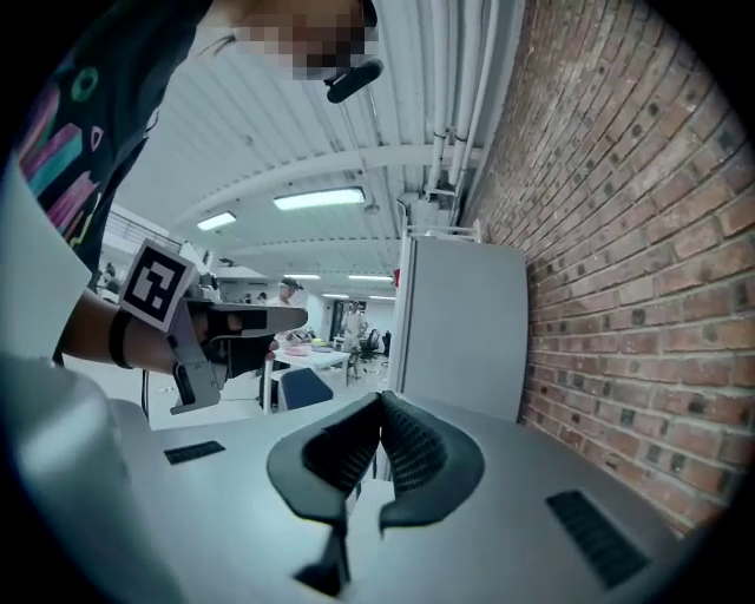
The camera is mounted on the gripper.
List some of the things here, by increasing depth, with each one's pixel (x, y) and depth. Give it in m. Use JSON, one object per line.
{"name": "dark blue chair", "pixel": [301, 388], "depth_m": 0.835}
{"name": "white table", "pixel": [315, 361], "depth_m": 1.465}
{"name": "ceiling light", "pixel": [341, 196], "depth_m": 1.885}

